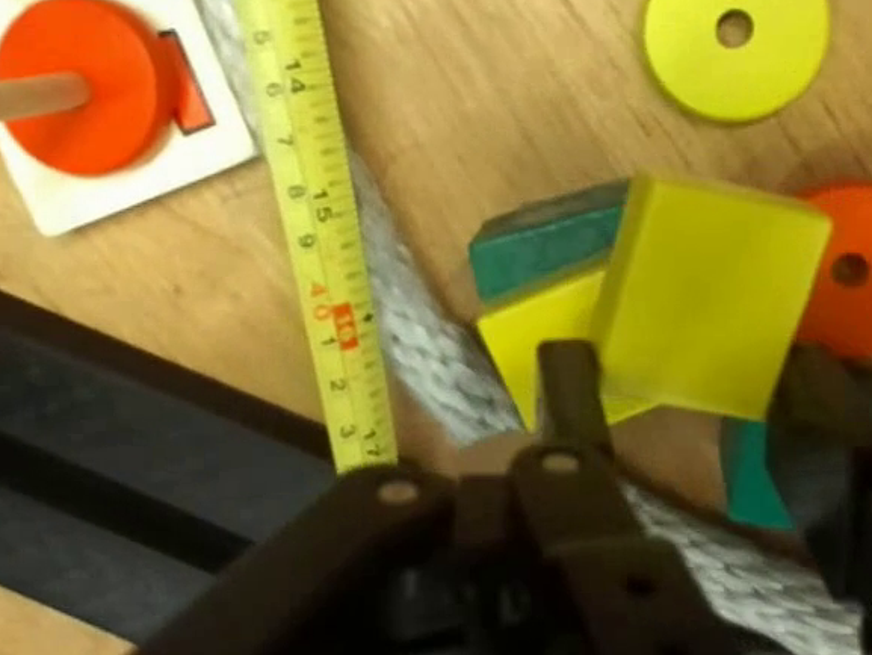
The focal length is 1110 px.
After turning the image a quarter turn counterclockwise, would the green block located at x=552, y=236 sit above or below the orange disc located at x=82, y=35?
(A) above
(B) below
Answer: (A)
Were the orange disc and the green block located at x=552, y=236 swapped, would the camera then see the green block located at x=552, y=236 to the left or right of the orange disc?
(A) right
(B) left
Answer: (B)
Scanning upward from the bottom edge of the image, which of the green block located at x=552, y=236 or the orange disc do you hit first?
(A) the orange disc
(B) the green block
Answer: (B)
